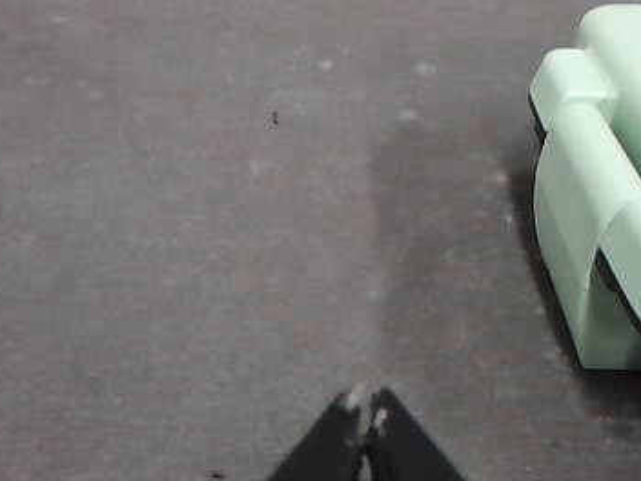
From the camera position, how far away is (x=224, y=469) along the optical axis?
0.261 metres

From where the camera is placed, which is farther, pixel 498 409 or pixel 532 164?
pixel 532 164

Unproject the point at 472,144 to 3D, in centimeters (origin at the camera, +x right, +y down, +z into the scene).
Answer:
(8.2, -5.2, 44.3)

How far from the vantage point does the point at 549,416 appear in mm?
284

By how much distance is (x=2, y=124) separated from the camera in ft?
1.427

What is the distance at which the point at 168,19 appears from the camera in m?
0.572

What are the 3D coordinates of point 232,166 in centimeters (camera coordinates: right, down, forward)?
(-4.4, -3.7, 41.3)

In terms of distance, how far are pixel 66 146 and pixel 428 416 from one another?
0.239 m

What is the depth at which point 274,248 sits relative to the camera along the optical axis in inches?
14.07

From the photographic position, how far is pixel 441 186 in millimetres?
406

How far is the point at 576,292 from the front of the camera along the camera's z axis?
29.1 cm

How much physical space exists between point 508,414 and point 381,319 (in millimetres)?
63

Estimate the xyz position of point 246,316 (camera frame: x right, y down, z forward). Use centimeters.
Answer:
(-2.8, 2.9, 32.1)

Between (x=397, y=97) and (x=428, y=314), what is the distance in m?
0.198

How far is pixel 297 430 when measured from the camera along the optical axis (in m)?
0.275

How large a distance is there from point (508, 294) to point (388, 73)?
0.221 metres

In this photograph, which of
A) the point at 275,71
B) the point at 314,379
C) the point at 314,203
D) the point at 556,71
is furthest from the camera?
the point at 275,71

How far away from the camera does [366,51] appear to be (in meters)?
0.544

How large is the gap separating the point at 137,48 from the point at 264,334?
282 millimetres

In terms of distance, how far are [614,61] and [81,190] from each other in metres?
0.242

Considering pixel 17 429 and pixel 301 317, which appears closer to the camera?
pixel 17 429

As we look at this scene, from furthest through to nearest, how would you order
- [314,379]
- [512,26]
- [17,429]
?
[512,26] → [314,379] → [17,429]
